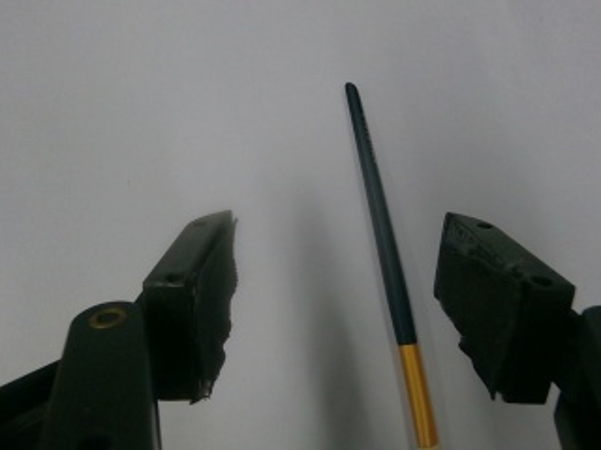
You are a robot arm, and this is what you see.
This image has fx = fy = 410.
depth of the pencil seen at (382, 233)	16.2 cm.
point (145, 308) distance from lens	7.3 cm.
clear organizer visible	No.
